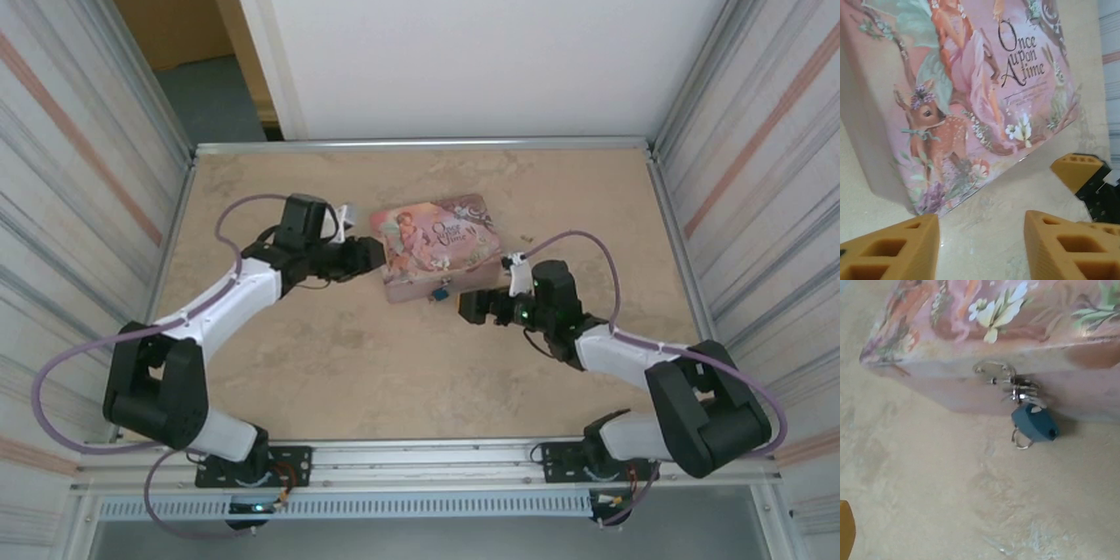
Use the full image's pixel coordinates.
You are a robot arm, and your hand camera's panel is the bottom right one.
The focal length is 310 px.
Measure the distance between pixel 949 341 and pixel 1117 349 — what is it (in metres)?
0.084

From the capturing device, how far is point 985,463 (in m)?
0.222

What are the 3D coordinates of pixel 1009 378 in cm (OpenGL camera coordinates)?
(1.4, 2.0, -14.5)

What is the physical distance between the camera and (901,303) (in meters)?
0.208

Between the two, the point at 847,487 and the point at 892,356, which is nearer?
the point at 892,356

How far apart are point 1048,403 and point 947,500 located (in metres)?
0.111

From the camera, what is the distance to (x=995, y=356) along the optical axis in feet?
0.419

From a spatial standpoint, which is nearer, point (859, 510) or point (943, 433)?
point (943, 433)

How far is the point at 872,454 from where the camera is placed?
32.4cm

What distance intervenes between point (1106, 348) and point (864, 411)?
0.326 meters

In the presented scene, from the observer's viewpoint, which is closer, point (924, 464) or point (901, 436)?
point (924, 464)

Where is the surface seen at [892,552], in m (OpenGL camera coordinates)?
(-0.067, -0.102, -0.251)

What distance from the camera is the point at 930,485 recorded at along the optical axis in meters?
0.250

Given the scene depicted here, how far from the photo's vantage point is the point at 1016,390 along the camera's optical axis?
0.494ft

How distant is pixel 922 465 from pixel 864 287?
16.60 inches

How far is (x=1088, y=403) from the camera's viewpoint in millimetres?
152

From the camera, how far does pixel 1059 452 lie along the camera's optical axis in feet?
0.611
